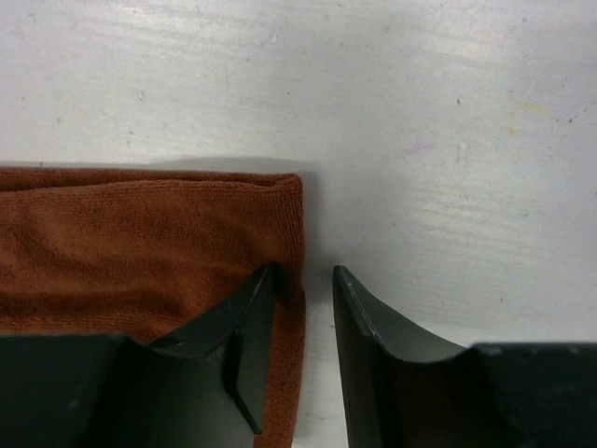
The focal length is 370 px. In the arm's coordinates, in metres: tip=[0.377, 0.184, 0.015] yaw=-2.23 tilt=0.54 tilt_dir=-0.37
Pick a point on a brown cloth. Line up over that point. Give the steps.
Brown cloth: at (129, 251)
Where the gripper would land: (302, 273)
Offset right in the image ~ -0.069 m
Offset up in the image ~ 0.009 m
Image right, in the arm's axes = (cos(yaw), sin(yaw)) = (cos(-2.23), sin(-2.23)) = (-0.612, -0.790)
Image up, in the arm's axes = (-sin(yaw), cos(yaw)) = (0.790, -0.612)
Move = offset right * image right + offset up * image up = -0.069 * (-0.612, -0.790) + 0.009 * (0.790, -0.612) = (0.049, 0.049) m
New position = tip + move = (0.377, 0.184) + (0.049, 0.049) = (0.426, 0.233) m
Length of the move = sqrt(0.049**2 + 0.049**2) = 0.069 m
Lined up to begin with (within 0.02 m)? 0.069 >= 0.02, so no
